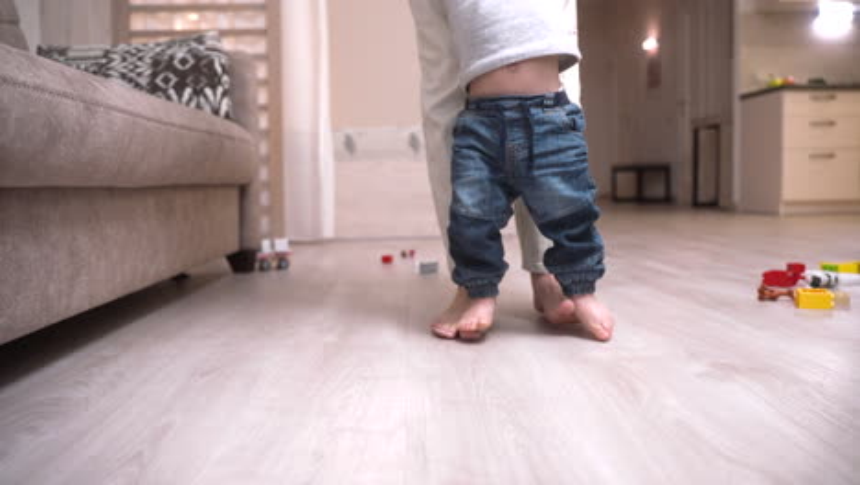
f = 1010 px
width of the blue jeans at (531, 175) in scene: 0.23 m
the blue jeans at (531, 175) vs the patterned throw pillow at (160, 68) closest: The blue jeans
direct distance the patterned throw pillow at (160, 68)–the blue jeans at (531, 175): 1.19 m
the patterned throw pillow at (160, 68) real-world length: 0.47 m
